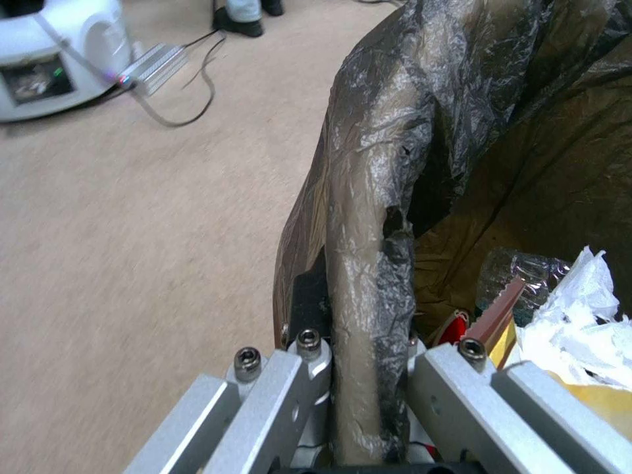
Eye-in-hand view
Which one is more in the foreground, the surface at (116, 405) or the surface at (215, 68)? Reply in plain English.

The surface at (116, 405) is the nearer one.

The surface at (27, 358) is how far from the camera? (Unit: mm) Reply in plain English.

The surface at (27, 358) sits about 565 mm away.

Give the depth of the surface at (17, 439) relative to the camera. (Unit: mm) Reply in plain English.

Around 492 mm.

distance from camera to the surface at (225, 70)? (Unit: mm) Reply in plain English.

Somewhere near 1179 mm.

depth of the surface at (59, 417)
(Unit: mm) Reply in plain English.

Approximately 513 mm.

